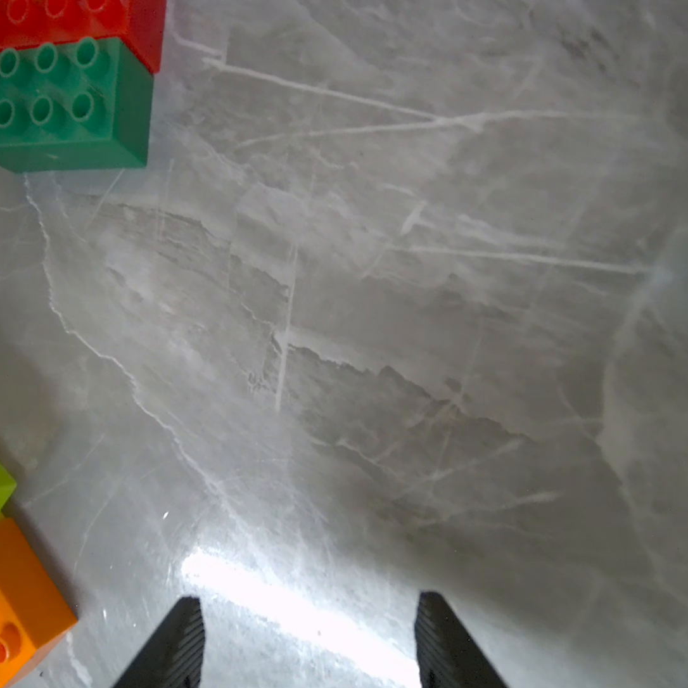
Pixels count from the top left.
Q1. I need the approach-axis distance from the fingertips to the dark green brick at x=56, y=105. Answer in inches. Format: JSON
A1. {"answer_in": 4.0}

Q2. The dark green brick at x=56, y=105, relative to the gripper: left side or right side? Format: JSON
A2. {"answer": "left"}

